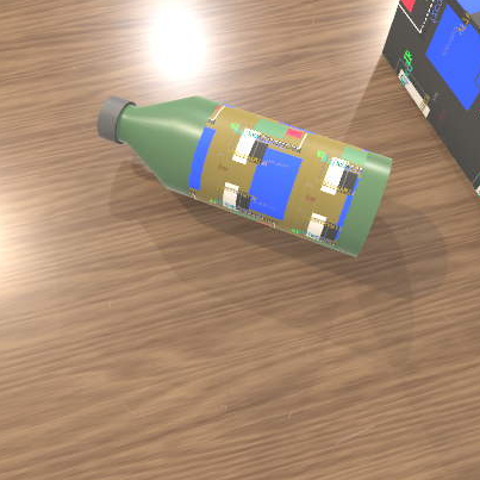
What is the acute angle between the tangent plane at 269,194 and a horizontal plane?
53 degrees

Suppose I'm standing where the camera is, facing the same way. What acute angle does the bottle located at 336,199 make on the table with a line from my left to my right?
22 degrees

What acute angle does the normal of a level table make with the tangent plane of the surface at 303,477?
90 degrees

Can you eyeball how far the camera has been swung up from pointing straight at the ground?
24 degrees

